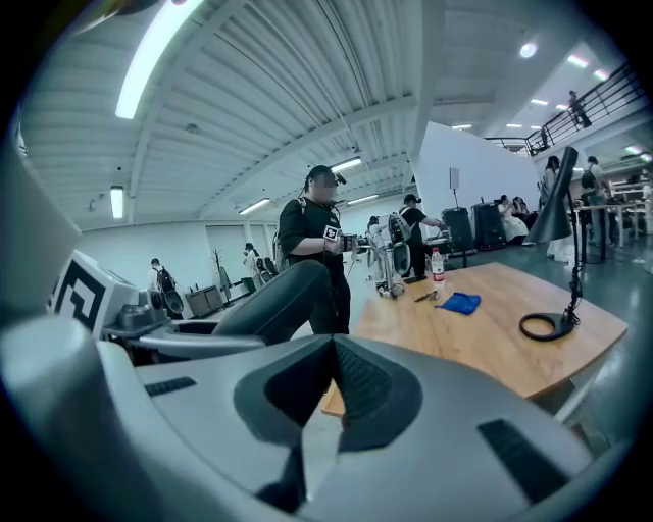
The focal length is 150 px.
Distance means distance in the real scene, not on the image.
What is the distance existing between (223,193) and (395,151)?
4.050m

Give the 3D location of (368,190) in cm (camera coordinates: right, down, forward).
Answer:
(128.7, -225.9, 465.4)

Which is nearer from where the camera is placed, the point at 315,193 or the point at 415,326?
the point at 415,326

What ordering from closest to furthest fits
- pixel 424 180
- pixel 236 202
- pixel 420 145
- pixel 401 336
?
pixel 401 336 → pixel 420 145 → pixel 424 180 → pixel 236 202

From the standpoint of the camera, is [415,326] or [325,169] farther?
[325,169]

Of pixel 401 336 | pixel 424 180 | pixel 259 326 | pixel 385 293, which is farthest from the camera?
pixel 424 180

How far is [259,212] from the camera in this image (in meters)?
4.429

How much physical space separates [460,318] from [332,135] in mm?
2574

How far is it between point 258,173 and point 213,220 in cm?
267.3

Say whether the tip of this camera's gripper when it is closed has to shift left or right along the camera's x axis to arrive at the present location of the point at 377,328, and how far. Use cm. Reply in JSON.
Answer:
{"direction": "right", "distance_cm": 20.1}

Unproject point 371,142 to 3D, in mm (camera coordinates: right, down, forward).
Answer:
(857, -2359, 2588)

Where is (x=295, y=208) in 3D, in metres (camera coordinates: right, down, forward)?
(-0.205, -0.314, 0.902)

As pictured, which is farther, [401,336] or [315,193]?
[315,193]

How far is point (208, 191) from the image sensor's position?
2766 mm

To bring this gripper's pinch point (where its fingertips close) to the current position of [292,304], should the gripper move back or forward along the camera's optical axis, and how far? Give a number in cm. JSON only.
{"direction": "forward", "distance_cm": 2.6}

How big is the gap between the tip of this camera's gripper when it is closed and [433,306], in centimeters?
72.3

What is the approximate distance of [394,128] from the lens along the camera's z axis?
2203 millimetres

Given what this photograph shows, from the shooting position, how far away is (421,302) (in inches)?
26.88

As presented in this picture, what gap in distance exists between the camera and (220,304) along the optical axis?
363.6 cm

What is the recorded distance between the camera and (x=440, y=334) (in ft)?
1.405

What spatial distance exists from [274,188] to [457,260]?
4509 mm

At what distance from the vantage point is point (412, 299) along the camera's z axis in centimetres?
74.5

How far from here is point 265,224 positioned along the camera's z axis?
15.217 ft

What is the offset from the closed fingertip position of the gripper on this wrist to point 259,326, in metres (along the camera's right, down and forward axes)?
(-0.049, 0.001, 0.006)

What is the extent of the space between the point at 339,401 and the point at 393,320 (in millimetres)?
400

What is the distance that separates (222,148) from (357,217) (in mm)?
4305

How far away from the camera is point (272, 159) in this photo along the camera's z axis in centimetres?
228.0
